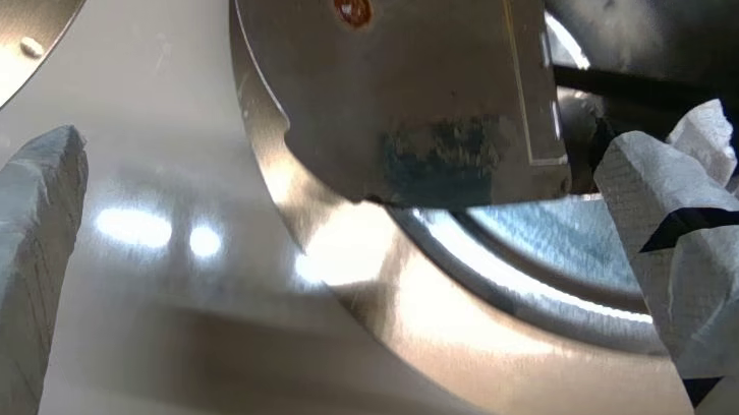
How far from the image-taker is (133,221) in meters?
0.228

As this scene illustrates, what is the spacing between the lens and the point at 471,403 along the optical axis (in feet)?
0.794

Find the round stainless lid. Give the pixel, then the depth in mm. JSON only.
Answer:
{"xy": [389, 7], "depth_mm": 229}

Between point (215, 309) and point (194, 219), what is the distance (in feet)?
0.109

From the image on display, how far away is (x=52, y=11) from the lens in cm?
22.8

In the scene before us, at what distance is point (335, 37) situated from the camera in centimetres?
22.8

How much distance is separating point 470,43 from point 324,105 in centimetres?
5.5

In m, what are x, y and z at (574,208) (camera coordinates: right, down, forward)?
(0.072, 0.000, 0.244)

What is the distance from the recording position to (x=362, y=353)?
0.238m

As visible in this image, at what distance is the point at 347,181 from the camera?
0.228 metres

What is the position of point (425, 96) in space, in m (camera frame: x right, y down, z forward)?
(0.019, -0.039, 0.229)

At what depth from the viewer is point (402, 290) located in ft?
0.778

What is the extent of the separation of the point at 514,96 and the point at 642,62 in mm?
64

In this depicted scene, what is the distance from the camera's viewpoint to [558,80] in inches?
9.92
